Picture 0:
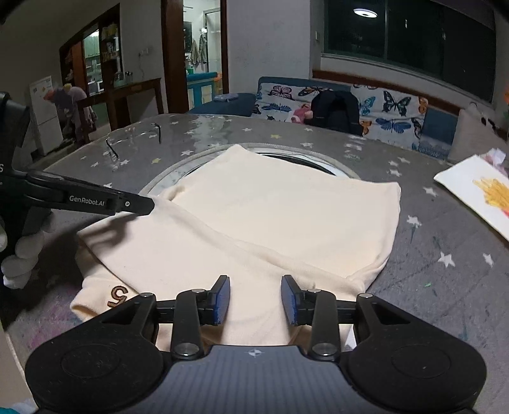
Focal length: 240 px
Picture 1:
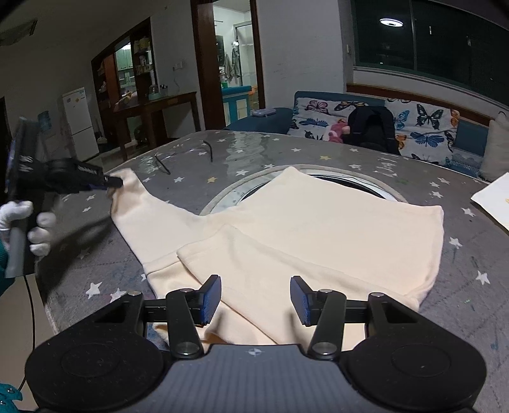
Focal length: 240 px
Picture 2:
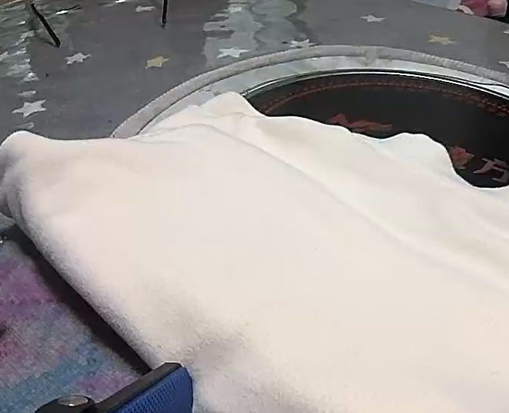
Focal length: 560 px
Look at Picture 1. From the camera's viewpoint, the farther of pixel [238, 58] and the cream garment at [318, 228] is pixel [238, 58].
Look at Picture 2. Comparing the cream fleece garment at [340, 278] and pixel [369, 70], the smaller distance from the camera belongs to the cream fleece garment at [340, 278].
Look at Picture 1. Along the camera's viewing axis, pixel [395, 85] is 173 cm out.
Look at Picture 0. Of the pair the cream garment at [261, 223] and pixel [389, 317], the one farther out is the cream garment at [261, 223].
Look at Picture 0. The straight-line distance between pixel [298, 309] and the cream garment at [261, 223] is 16 cm.
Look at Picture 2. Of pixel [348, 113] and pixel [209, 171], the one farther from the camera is pixel [348, 113].
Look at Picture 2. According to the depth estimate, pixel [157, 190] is 21 cm from the camera.
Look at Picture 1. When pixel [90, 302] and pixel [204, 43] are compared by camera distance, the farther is pixel [204, 43].
